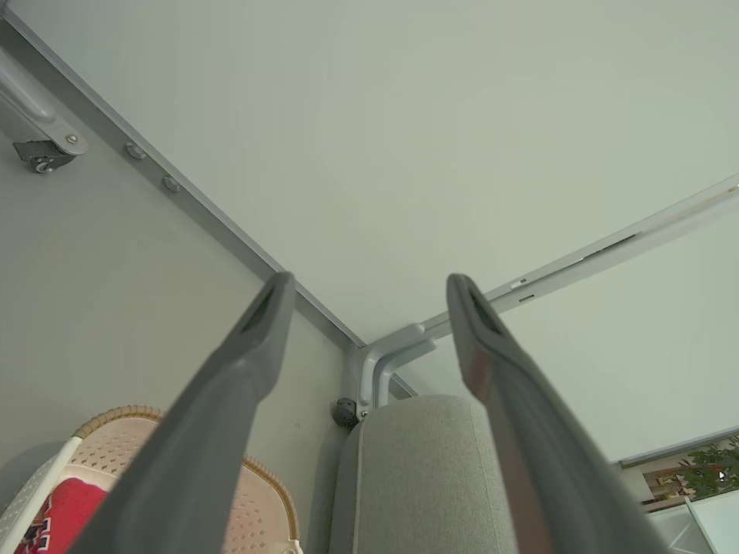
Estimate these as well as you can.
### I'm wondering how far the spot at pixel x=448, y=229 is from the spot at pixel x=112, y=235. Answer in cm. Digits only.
58.0

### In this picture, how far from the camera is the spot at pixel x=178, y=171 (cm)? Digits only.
65.4

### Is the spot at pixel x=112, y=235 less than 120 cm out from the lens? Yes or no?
yes

